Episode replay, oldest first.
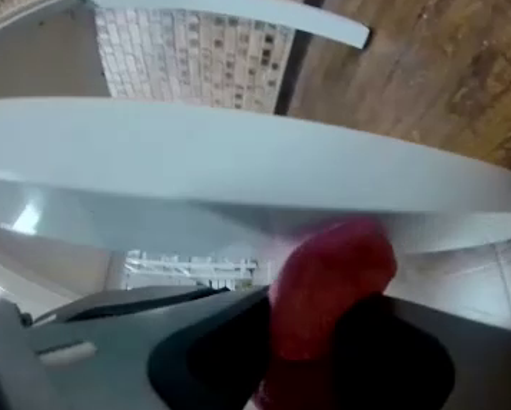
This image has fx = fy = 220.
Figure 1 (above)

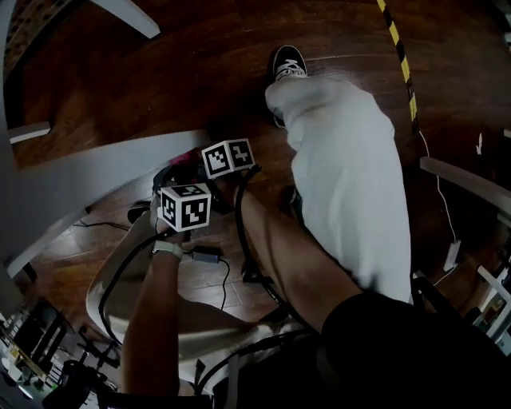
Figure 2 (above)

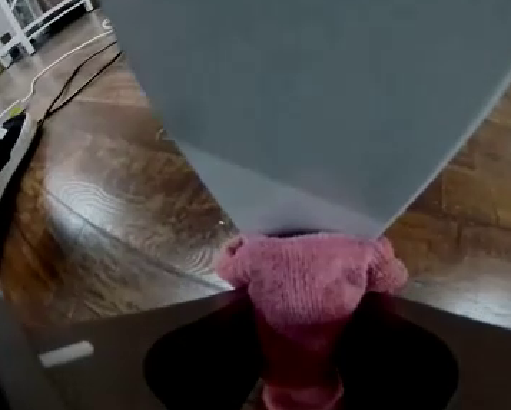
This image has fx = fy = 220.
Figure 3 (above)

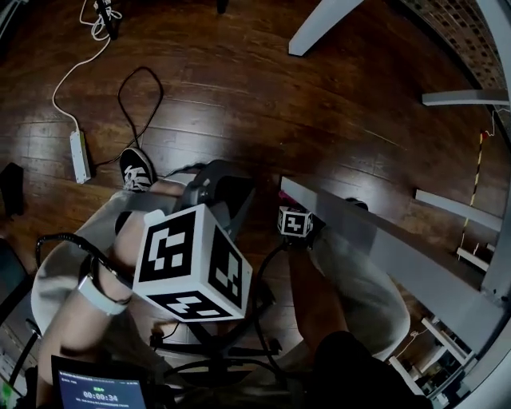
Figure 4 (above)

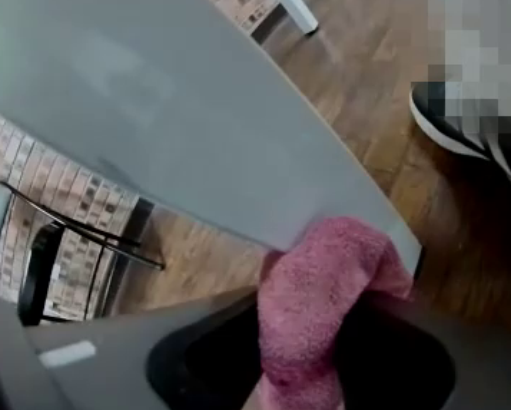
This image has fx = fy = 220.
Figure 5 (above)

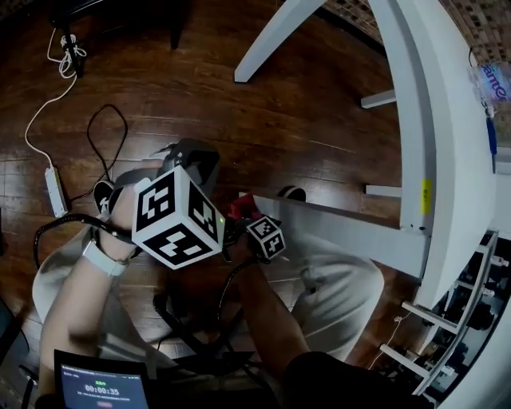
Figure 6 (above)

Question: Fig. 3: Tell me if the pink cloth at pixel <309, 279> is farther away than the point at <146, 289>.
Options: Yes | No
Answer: No

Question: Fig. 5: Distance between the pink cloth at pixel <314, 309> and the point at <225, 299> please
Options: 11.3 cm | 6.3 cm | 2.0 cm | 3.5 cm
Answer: 3.5 cm

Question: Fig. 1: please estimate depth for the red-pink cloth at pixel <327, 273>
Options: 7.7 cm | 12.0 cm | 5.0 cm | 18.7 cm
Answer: 7.7 cm

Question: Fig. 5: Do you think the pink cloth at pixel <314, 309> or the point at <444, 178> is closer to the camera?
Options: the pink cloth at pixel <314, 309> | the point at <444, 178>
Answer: the pink cloth at pixel <314, 309>

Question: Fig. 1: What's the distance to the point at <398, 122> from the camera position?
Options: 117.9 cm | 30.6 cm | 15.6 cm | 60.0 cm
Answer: 30.6 cm

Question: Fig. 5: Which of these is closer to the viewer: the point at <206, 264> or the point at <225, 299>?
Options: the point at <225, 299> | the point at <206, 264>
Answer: the point at <225, 299>

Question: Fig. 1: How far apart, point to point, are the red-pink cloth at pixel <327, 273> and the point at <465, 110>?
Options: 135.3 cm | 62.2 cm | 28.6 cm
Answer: 28.6 cm

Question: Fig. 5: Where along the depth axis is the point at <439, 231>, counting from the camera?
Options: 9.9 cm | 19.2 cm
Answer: 19.2 cm

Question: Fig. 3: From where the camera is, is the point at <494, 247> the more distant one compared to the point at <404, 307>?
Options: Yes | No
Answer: Yes

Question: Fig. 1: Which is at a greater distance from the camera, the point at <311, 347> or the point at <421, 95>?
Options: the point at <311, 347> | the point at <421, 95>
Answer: the point at <421, 95>

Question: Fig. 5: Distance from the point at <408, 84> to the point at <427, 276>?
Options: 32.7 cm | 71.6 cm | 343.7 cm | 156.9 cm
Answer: 32.7 cm

